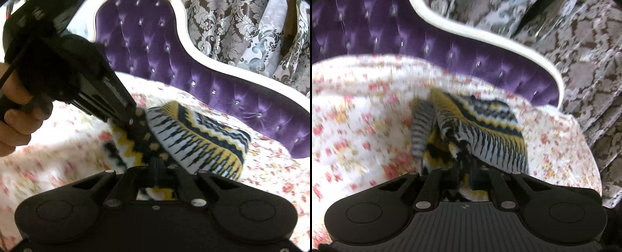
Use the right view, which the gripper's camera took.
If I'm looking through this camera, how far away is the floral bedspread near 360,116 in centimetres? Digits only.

21.1

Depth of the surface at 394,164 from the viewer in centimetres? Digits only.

19.1

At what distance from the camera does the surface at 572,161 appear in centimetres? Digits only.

40.6

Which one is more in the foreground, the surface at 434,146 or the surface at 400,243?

surface at 400,243

